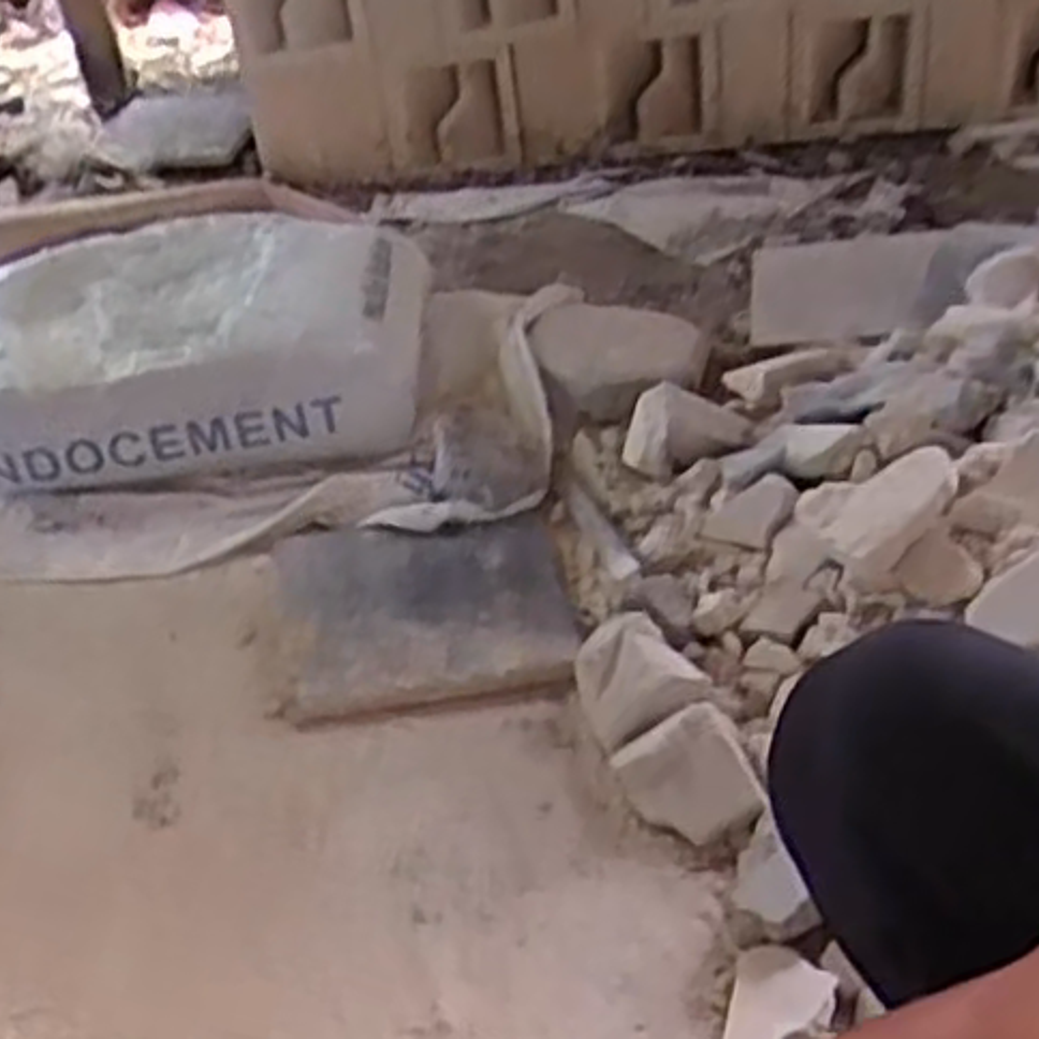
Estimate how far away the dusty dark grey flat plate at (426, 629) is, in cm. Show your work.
Edges: (276, 635), (574, 608)
Actual size: about 27.1 cm
Size in the image = sqrt((574 - 276)^2 + (635 - 608)^2) = 299 px
Focal length: about 1360 px
Depth = focal length * actual size / size in the image = 1360 * 27.1 / 299 = 123.3 cm
